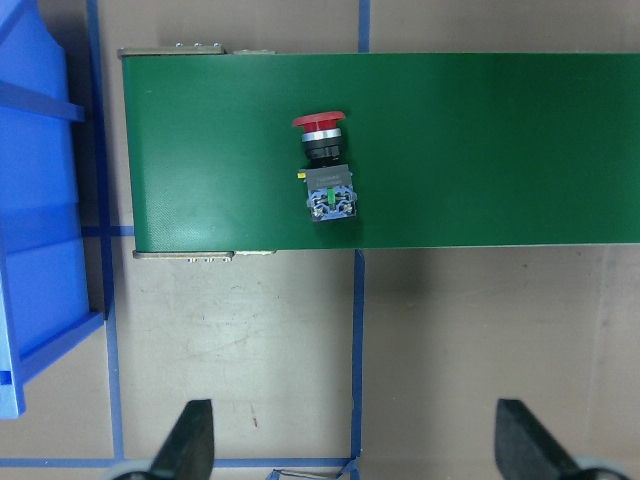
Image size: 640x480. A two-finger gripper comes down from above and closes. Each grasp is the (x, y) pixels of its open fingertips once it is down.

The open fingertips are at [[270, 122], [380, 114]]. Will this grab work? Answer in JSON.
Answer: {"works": false, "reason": "slips"}

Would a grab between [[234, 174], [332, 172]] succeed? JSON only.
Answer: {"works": false, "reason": "finger_hits_object"}

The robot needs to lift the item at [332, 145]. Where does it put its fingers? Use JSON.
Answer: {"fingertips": [[279, 183], [375, 171]]}

